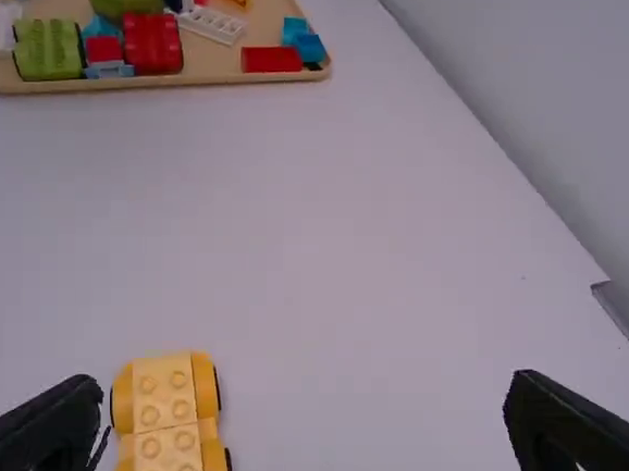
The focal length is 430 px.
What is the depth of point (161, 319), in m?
0.29
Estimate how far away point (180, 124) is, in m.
0.42
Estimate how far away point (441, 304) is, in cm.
34.0
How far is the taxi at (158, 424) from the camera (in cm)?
22.5
